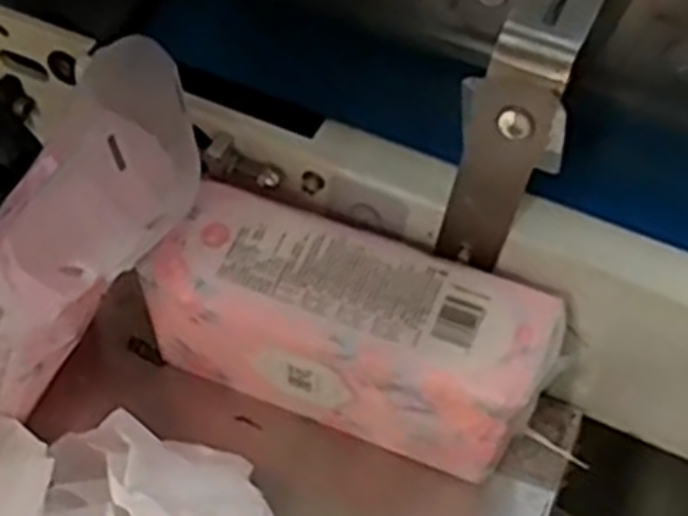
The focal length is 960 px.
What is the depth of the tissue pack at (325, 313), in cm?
63.5
